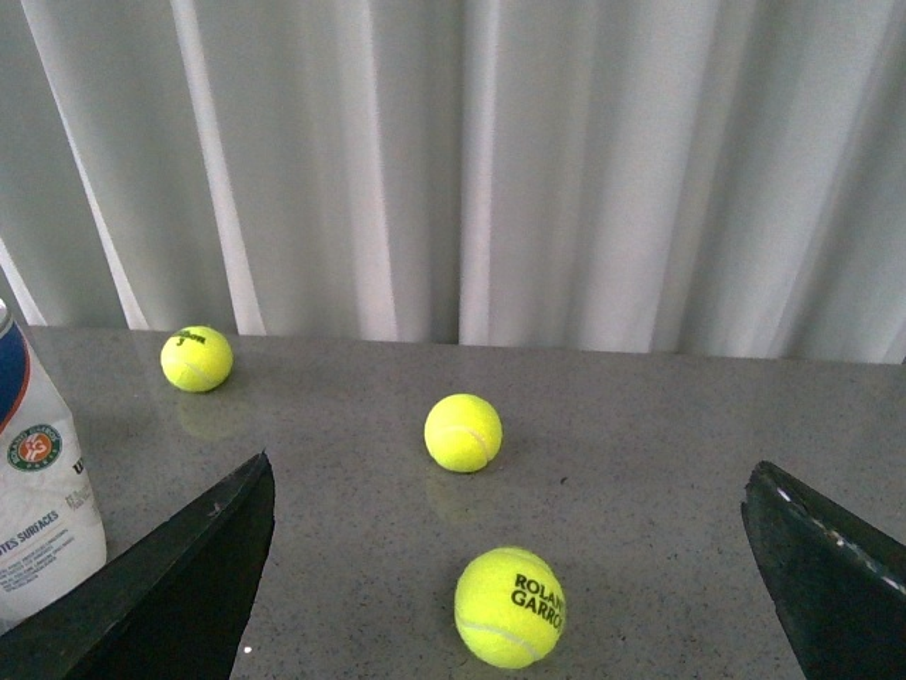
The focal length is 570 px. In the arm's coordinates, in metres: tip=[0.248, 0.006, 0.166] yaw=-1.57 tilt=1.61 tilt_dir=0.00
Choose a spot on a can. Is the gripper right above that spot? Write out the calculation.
Can: at (51, 527)
Going straight down, the gripper lands: below the image
Error right in the image ≈ -0.257 m
Error up in the image ≈ 0.169 m
Image right, in the arm's axes = (cos(yaw), sin(yaw)) = (cos(-1.57), sin(-1.57)) = (0.001, -1.000)
Image up, in the arm's axes = (-sin(yaw), cos(yaw)) = (1.000, 0.001)
Move = error right × image right + error up × image up = -0.257 × (0.001, -1.000) + 0.169 × (1.000, 0.001) = (0.169, 0.257) m
Target = tip + move = (0.248, 0.006) + (0.169, 0.257) = (0.417, 0.263) m
Length of the move = √(0.169² + 0.257²) = 0.308 m
Lined up (within 0.02 m)? 0.308 ≥ 0.02, so no
